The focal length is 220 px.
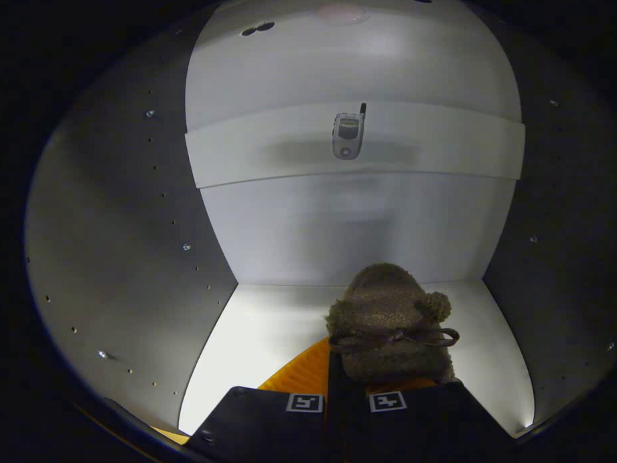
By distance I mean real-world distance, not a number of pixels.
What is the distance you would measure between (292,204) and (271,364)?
0.18 meters

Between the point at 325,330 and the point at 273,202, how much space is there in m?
0.15

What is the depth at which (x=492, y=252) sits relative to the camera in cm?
19.0

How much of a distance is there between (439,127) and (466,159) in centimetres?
4.1

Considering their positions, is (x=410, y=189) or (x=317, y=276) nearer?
(x=410, y=189)

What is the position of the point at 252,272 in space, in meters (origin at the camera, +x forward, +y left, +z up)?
(0.276, 0.074, -0.059)

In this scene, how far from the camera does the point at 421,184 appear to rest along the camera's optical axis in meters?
0.17

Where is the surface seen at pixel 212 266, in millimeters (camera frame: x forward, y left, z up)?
(247, 118, -46)

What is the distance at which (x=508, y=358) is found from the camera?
104mm

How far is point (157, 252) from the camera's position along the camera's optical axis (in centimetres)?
16.5

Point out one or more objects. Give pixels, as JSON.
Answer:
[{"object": "fuzzy bow slipper", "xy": [391, 325]}, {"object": "shoe cabinet", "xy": [133, 248]}]

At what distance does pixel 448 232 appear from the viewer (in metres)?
0.19

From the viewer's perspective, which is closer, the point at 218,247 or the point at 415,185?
the point at 415,185

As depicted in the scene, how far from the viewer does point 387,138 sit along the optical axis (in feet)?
0.51

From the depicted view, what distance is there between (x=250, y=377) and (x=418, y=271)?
0.22m

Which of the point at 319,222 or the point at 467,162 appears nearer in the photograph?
the point at 467,162

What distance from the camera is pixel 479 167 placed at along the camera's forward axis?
14.6 cm

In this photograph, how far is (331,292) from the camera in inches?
9.84
